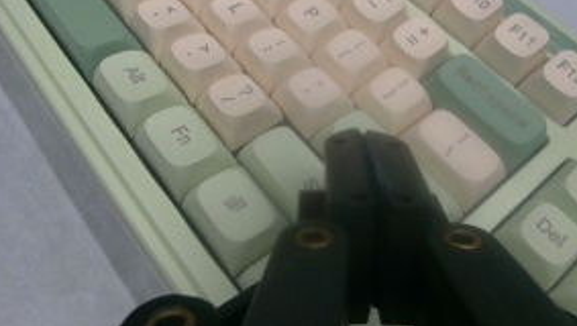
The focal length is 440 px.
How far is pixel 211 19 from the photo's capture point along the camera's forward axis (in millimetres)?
137

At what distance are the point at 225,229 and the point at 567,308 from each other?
0.274 ft

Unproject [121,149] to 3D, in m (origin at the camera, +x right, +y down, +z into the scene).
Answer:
(-0.043, -0.003, 0.119)

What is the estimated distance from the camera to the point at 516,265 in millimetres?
63

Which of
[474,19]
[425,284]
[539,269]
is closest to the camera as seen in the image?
[425,284]

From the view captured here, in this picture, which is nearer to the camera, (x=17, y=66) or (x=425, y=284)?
(x=425, y=284)

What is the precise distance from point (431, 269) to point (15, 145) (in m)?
0.129

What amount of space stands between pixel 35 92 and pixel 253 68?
76 mm

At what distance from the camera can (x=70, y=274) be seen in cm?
12.2

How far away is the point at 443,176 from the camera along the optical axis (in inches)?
4.48

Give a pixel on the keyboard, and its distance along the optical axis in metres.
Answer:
(302,13), 0.138 metres

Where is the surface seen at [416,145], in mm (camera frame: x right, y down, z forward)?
(35, -5, 117)

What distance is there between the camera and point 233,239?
3.97 inches

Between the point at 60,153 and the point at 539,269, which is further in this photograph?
the point at 60,153

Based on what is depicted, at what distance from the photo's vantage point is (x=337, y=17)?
0.137 m

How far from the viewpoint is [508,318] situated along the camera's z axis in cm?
5.3

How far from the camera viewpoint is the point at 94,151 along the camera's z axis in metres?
0.120
